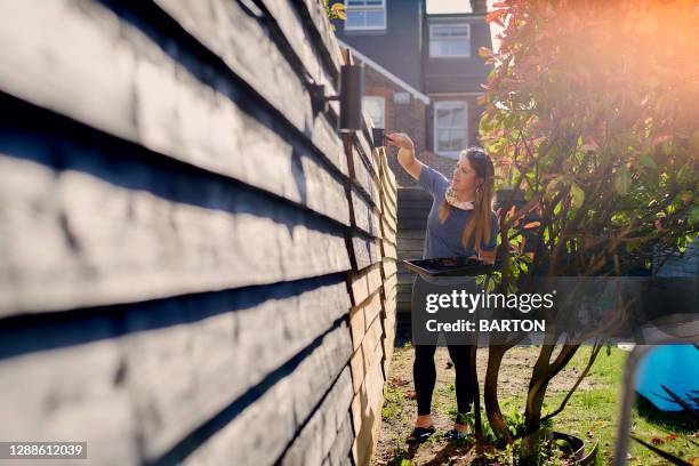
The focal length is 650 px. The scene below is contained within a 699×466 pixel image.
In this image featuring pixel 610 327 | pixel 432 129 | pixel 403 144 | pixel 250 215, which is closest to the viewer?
pixel 250 215

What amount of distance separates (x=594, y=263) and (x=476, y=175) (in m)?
1.06

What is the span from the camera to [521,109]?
11.6ft

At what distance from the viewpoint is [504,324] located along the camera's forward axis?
360cm

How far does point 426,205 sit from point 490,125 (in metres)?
5.29

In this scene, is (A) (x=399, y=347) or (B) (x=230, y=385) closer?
(B) (x=230, y=385)

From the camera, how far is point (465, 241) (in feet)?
13.4

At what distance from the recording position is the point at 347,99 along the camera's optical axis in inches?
91.6

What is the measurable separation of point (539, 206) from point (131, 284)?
3163 millimetres

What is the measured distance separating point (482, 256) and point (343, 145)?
184 centimetres

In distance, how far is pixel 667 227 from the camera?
3.56m

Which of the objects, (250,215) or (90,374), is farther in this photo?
(250,215)

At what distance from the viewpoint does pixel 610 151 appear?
3.11 meters

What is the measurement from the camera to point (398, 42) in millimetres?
20609

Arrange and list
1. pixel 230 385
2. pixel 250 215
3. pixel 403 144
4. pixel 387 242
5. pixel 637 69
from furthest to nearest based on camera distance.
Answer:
pixel 387 242 → pixel 403 144 → pixel 637 69 → pixel 250 215 → pixel 230 385

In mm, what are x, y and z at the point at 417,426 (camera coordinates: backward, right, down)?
(-4215, 443, 1261)

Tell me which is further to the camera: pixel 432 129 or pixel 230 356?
pixel 432 129

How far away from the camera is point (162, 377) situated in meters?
0.83

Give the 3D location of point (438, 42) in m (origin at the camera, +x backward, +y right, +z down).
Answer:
(-21.97, 3.00, -6.45)

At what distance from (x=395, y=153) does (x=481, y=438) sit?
12807mm

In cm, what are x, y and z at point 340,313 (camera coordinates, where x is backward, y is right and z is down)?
(-243, -3, 30)

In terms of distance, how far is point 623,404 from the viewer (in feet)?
5.42

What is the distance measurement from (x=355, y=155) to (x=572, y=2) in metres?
1.22
